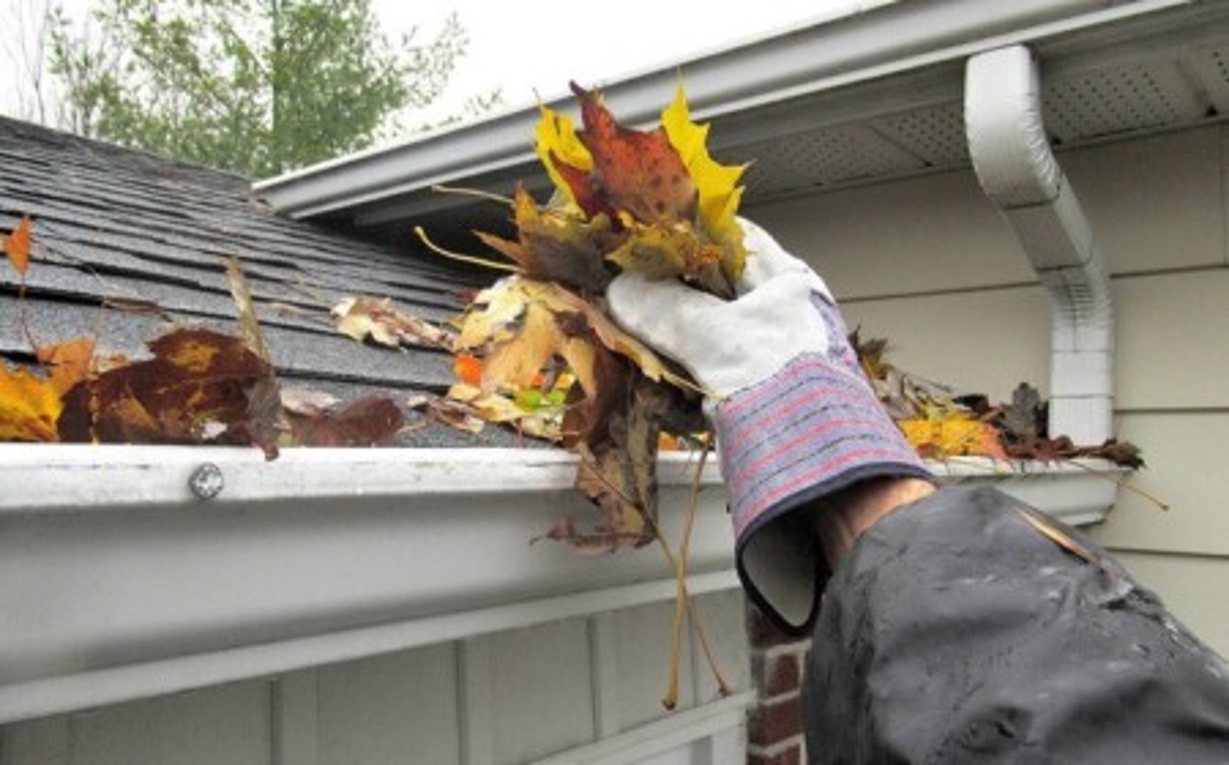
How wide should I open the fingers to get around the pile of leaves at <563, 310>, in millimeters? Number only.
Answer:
147
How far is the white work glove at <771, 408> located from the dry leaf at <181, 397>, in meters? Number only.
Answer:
0.305
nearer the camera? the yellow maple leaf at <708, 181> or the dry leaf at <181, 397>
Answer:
dry leaf
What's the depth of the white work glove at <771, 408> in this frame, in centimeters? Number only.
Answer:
80.0
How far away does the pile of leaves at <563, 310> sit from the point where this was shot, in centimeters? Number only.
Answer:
87.0
